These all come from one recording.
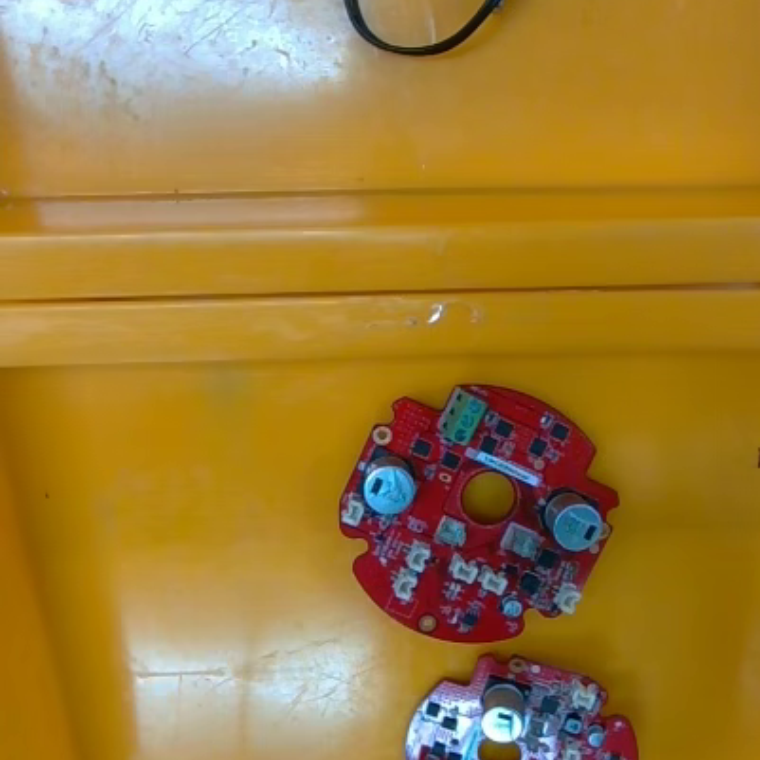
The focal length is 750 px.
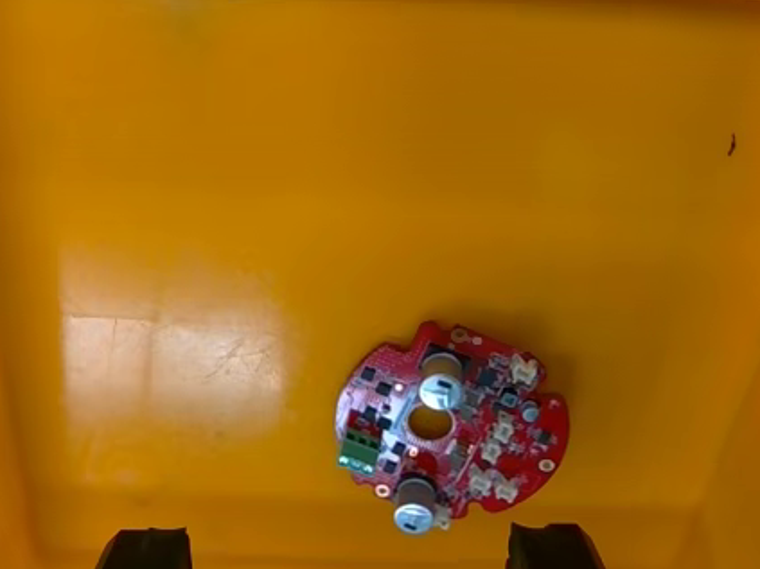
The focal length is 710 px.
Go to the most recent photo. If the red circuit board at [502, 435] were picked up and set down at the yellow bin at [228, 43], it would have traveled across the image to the left.
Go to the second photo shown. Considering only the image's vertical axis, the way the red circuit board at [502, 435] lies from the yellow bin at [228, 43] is down.
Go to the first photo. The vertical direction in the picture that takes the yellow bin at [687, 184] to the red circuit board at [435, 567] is down.
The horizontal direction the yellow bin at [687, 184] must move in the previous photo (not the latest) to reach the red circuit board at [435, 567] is left.
